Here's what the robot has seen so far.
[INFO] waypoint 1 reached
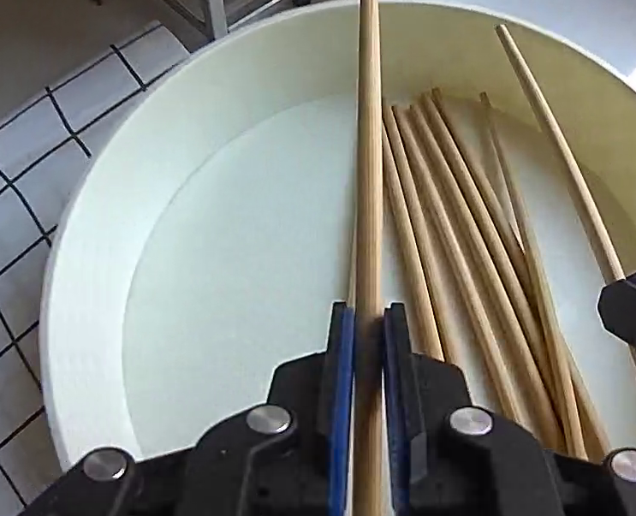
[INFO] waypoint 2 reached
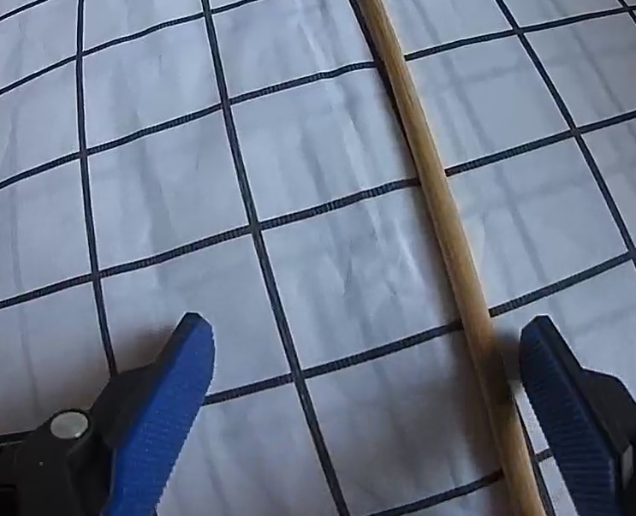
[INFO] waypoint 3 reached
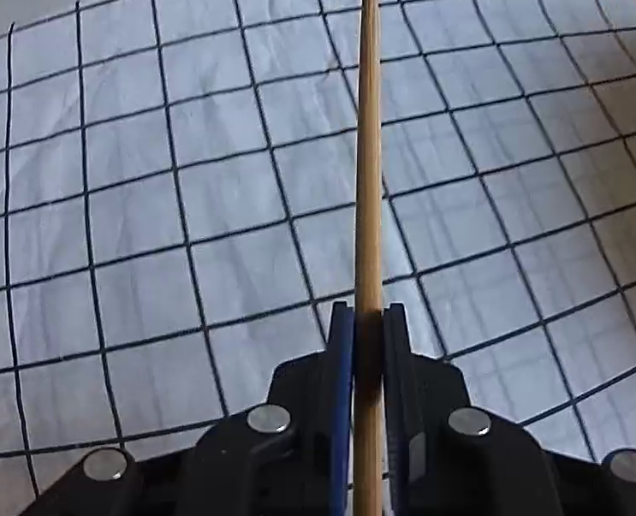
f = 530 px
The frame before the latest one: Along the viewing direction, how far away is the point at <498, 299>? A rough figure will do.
About 5in
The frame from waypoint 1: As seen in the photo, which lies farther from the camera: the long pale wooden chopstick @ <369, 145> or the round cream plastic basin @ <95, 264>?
The round cream plastic basin
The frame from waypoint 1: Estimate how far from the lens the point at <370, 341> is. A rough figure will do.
About 5in
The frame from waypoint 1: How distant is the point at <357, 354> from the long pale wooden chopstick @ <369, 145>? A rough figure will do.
About 2in
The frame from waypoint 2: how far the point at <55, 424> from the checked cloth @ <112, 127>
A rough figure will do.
About 4in
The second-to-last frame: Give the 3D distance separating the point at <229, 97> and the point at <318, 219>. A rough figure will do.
About 2in
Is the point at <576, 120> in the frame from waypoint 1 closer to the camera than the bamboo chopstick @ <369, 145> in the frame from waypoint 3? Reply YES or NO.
NO
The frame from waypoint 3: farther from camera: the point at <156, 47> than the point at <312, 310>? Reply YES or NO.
YES
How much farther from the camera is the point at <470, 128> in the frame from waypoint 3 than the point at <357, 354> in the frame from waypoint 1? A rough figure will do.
5in
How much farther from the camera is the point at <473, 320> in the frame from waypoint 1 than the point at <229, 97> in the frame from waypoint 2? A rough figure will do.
3in
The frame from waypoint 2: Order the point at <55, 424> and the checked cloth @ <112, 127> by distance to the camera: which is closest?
The point at <55, 424>
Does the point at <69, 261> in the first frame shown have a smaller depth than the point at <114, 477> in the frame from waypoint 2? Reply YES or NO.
NO
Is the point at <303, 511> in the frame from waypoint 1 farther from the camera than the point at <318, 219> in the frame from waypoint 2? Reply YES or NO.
NO
